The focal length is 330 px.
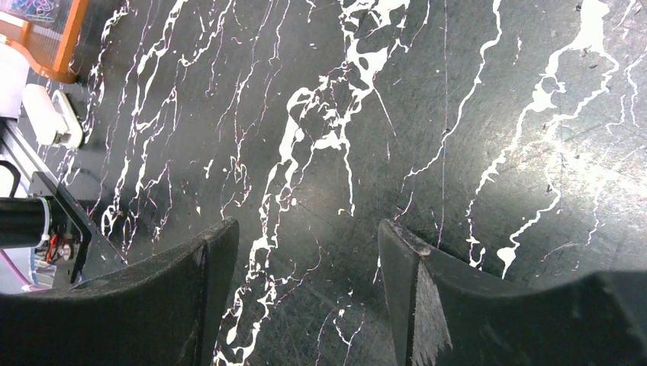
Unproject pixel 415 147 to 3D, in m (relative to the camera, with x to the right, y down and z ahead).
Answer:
(0.048, -0.020, 0.173)

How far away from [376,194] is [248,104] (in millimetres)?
123

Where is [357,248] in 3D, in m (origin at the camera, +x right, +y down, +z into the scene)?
(0.019, 0.035, 0.187)

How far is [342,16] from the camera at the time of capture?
20.4cm

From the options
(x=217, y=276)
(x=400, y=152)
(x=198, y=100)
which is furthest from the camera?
(x=198, y=100)

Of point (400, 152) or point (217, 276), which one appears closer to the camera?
point (217, 276)

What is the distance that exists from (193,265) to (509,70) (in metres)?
0.155

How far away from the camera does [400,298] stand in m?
0.111

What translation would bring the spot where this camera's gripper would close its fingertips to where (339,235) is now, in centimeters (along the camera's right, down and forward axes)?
(1.7, 1.1, 4.5)

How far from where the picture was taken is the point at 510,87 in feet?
0.493

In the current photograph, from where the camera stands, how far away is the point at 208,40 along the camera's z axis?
10.89 inches

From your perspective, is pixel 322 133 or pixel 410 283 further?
pixel 322 133

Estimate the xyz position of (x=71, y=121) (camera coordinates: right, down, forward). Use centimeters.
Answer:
(-31.2, -8.0, 40.4)

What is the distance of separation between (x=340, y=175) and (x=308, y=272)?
63 mm

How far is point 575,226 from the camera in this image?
5.25 inches

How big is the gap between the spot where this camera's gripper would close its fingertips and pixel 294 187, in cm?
6.8

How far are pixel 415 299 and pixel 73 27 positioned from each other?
486 millimetres

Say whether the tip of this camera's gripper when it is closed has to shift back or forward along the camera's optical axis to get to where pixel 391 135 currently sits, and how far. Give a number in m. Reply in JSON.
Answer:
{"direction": "forward", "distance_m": 0.031}

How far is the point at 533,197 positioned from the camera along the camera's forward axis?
0.467 ft

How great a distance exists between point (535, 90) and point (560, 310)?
0.438ft

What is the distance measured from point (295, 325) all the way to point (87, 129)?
365 mm

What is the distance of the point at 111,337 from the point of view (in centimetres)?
6.0

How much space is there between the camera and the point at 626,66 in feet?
0.421

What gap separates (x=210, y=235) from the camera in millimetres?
118

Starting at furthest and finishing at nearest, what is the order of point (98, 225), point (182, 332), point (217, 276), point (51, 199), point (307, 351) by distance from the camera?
point (51, 199)
point (98, 225)
point (307, 351)
point (217, 276)
point (182, 332)

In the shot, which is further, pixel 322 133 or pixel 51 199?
pixel 51 199

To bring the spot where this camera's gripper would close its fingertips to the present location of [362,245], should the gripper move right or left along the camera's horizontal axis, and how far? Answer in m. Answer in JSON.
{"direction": "right", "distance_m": 0.029}
